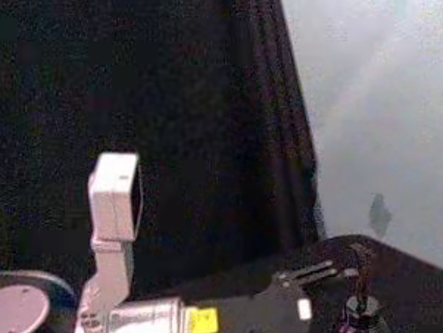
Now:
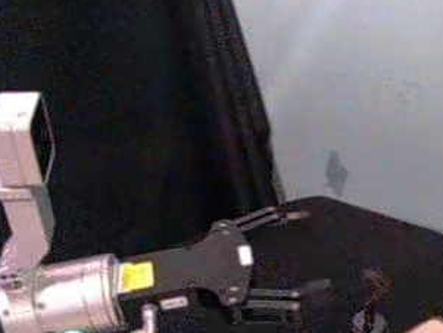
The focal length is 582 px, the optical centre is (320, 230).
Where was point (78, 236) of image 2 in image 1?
hidden
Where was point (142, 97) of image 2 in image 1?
[198, 129]
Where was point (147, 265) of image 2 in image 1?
[212, 312]
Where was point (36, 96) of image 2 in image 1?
[134, 159]
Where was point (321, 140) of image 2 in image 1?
[369, 183]
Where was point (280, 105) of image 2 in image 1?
[330, 145]
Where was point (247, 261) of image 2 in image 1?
[306, 316]
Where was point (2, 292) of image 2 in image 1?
[80, 329]
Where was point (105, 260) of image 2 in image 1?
[174, 304]
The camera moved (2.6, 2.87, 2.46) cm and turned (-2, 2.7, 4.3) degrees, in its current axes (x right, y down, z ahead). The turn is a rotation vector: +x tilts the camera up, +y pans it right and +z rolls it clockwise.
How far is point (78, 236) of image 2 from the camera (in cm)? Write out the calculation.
In image 1: hidden, so can't triangulate
Depth ≈ 94.1 cm
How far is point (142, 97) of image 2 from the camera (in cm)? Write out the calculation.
In image 1: (198, 129)
Lens distortion: small
Without the rotation = (198, 129) rotated by (2, -2.7, -4.3) degrees = (160, 117)
Parallax in y = 117 - 97 = 20 px
Pixels from centre = 117 - 230 = -113 px
Depth = (focal length * move down - pixels from centre * move ahead) / parallax = (582 * 2.87 - (-113) * 2.46) / 20 = (1670.34 - (-277.98)) / 20 = 1948.32 / 20 = 97.4 cm
